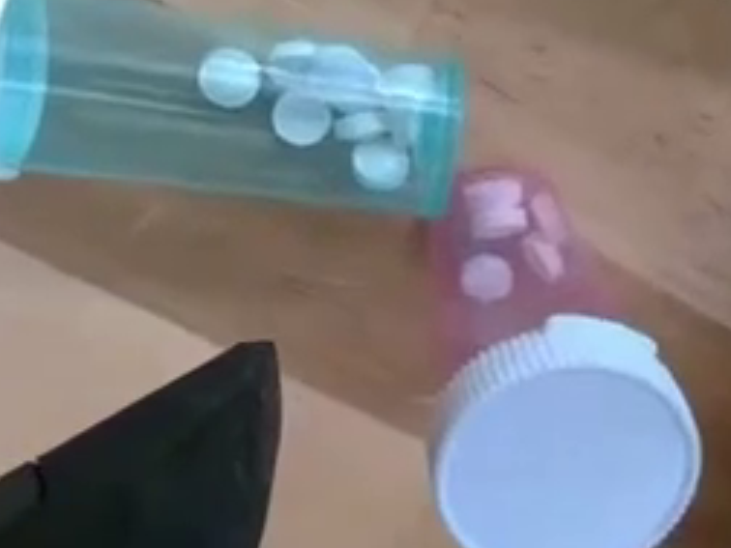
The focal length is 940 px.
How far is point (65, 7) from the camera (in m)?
0.116
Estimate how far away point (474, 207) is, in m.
0.143
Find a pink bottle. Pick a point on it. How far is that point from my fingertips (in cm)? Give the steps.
Where the fingertips would meet: pixel (575, 371), depth ~ 10.9 cm
Pink bottle: pixel (564, 442), depth ~ 9.1 cm
Ahead = object depth - fingertip depth = 9.1 - 10.9 = -1.8 cm
Right of the fingertips ~ -0.3 cm
Down from the fingertips ~ 0.4 cm
Total distance = sqrt(ahead**2 + right**2 + down**2) = sqrt((-1.8)**2 + (-0.3)**2 + 0.4**2) = 1.9 cm
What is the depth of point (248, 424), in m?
0.093
